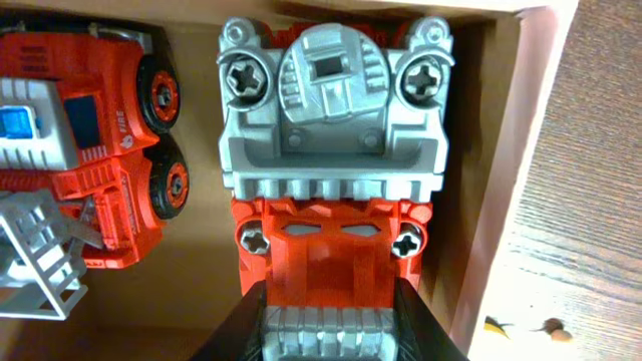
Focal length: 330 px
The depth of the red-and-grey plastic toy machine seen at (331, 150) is 3 inches.
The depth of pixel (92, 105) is 5 inches.
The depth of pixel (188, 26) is 6 inches.
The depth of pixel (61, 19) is 5 inches.
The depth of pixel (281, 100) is 3 inches.
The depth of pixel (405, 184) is 3 inches.
